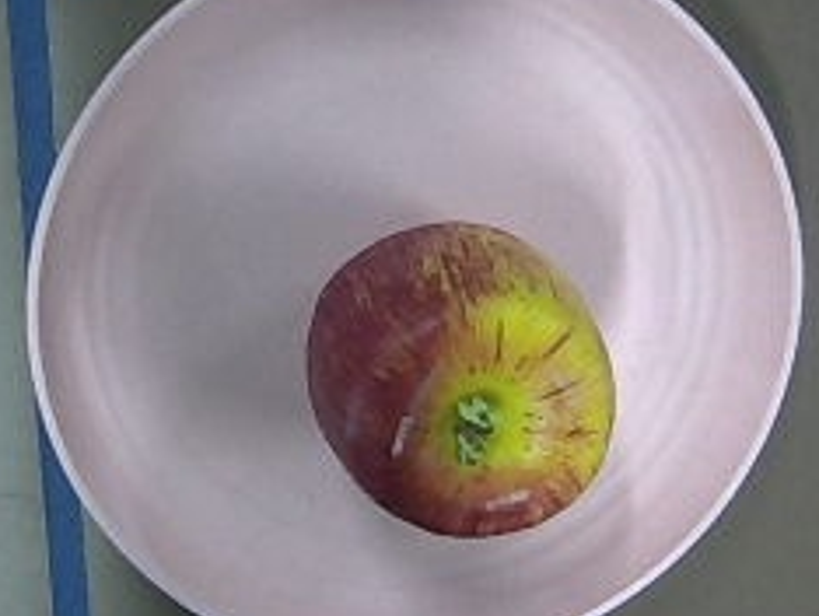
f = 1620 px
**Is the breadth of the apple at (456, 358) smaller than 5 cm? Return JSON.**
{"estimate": false}

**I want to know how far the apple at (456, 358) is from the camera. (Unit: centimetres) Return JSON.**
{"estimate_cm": 34.8}

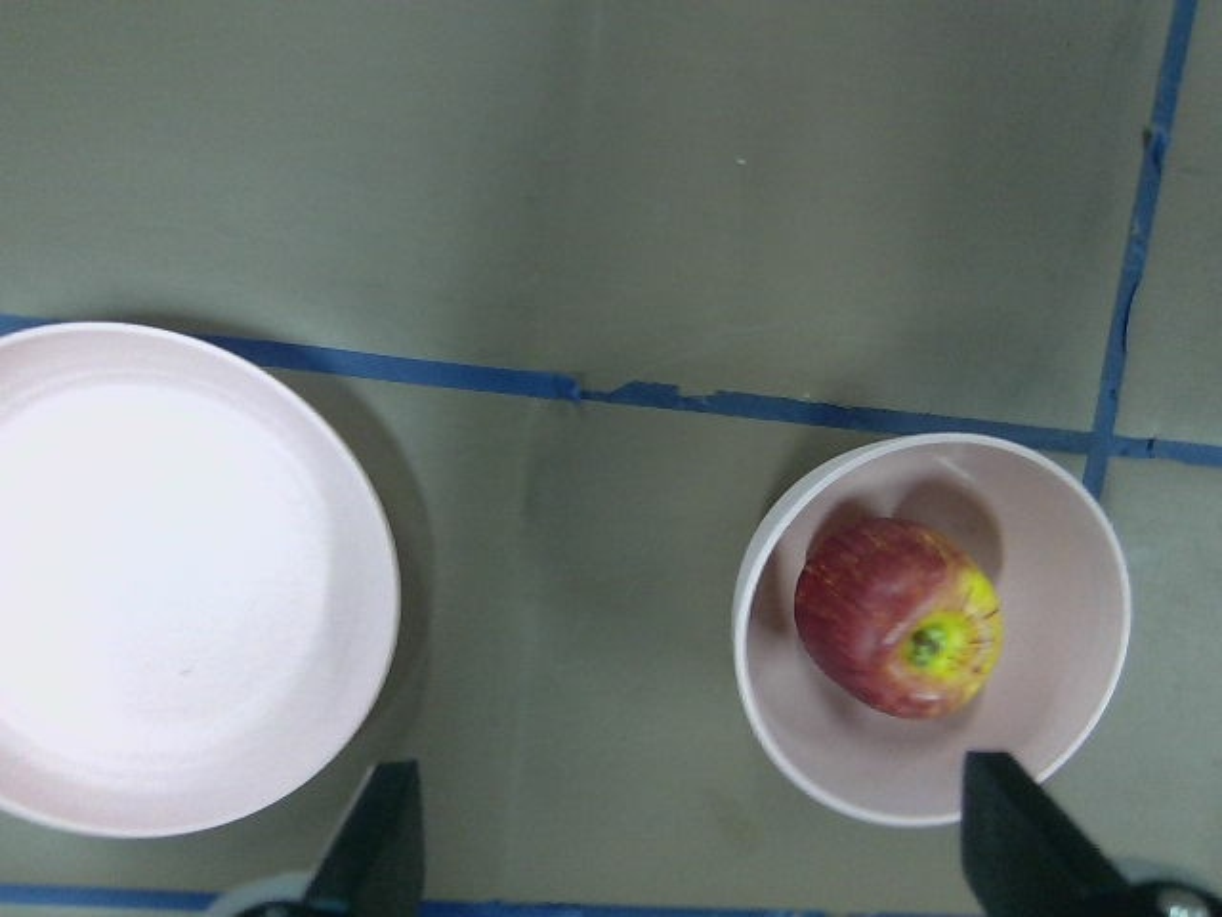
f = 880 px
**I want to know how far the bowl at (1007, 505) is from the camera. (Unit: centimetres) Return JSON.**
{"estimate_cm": 35.4}

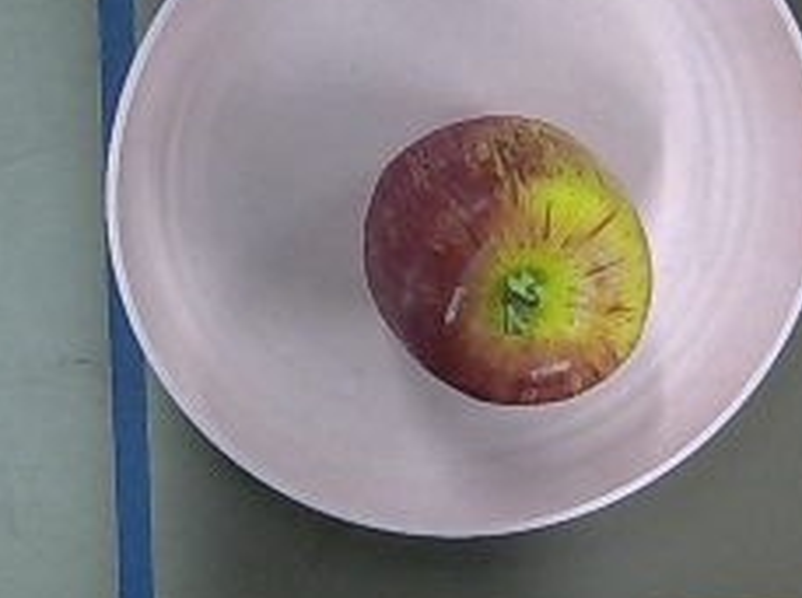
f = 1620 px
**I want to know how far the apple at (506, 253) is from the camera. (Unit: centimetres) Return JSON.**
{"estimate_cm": 40.4}

